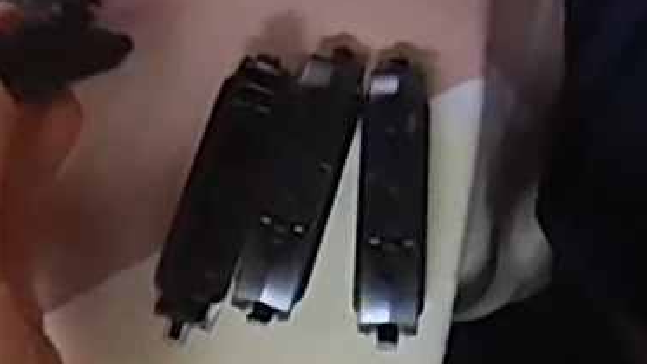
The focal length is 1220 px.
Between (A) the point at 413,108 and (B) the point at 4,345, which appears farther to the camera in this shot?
(A) the point at 413,108

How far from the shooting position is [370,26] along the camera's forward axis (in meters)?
0.354

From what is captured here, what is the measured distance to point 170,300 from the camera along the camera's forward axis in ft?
1.032

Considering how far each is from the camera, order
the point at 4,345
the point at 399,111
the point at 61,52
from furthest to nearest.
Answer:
the point at 399,111 → the point at 61,52 → the point at 4,345

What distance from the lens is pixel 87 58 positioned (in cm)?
30.4

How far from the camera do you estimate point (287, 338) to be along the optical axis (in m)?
0.321

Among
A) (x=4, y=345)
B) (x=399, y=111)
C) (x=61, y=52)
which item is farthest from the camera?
(x=399, y=111)

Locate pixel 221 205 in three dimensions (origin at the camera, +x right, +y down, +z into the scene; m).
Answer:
(-0.027, 0.006, 0.322)

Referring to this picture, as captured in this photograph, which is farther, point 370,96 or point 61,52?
point 370,96

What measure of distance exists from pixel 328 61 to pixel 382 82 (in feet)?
0.054

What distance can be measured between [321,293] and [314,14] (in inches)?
3.30

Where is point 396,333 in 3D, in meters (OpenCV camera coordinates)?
(0.019, 0.040, 0.321)

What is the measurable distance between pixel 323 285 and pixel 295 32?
0.077 meters

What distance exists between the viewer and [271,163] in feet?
1.067

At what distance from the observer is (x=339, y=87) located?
0.342 m

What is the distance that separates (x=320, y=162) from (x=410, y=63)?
45mm

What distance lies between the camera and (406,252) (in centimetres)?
31.9

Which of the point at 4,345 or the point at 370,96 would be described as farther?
the point at 370,96

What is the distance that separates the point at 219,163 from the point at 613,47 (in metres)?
0.283

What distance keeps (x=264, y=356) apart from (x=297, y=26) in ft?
0.317

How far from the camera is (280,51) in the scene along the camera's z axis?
352mm

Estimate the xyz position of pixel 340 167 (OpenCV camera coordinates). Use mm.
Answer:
(5, -4, 330)

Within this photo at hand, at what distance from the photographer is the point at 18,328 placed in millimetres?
257
